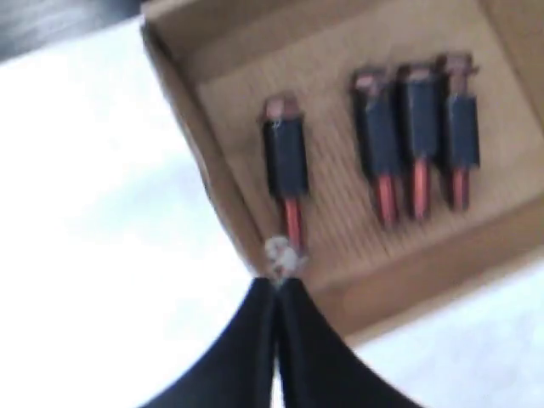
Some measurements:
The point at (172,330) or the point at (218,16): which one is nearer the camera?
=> The point at (218,16).
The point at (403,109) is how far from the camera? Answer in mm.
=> Roughly 182 mm.
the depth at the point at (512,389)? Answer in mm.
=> Roughly 208 mm.
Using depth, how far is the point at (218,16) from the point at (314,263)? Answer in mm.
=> Roughly 113 mm.
